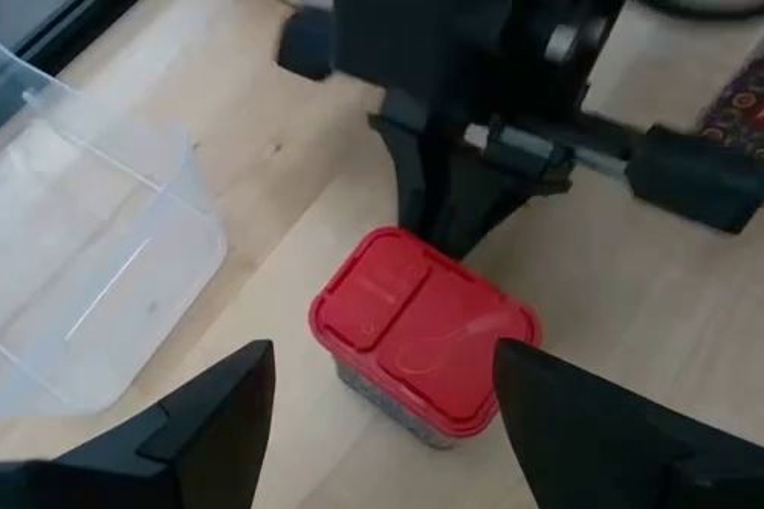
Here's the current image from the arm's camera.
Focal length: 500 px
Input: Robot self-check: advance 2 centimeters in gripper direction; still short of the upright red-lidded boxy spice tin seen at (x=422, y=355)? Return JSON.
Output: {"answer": true}
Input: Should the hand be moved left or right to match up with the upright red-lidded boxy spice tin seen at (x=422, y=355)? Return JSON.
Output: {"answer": "right"}
